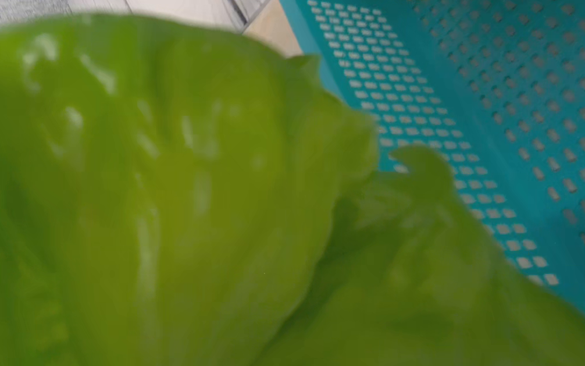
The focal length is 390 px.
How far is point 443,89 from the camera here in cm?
34.5

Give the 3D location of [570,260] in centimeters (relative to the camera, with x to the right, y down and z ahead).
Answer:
(15.8, 4.4, 29.0)

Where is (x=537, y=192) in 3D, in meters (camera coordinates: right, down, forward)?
(0.148, 0.006, 0.303)

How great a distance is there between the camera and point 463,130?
1.085ft

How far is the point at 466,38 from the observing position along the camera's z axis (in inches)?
13.38

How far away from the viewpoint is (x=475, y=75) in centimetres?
33.4

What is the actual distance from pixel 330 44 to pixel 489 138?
127 millimetres

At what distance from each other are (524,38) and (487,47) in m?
0.02

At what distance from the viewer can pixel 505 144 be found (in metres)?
0.32

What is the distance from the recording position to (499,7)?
32.2cm

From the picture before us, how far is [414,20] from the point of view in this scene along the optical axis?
0.37 metres

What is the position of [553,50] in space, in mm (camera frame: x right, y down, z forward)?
(154, -77, 299)

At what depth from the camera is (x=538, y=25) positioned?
304mm

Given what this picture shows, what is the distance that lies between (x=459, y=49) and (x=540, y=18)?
51mm

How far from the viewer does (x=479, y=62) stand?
0.33 m
